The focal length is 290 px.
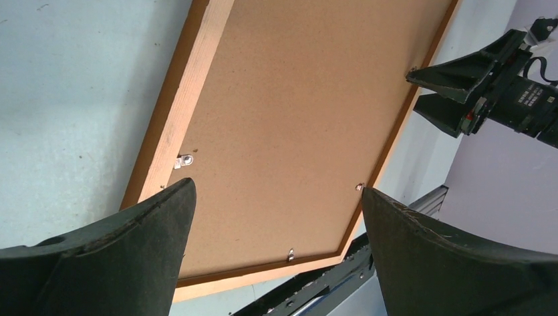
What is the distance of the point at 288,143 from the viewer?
10.47 inches

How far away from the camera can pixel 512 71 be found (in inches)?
12.65

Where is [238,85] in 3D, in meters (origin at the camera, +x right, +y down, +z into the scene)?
(-0.029, -0.052, 0.206)

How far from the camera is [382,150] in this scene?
41.2 cm

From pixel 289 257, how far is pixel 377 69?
0.790 ft

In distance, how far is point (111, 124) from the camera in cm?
16.7

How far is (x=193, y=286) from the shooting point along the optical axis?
0.238m

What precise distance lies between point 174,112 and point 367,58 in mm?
217

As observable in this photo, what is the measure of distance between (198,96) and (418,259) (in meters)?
0.149

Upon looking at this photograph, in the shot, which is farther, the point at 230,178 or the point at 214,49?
the point at 230,178

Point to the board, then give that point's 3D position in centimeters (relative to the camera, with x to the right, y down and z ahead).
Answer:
(297,111), at (1.6, -4.2, 25.7)

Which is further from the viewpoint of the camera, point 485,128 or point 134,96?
point 485,128

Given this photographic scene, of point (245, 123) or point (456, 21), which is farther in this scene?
point (456, 21)

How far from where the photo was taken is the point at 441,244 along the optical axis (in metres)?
0.076

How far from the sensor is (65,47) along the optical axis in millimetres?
140

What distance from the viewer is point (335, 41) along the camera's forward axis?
0.259 m

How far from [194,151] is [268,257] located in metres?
0.166

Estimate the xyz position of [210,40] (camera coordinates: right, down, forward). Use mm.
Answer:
(-41, -71, 174)
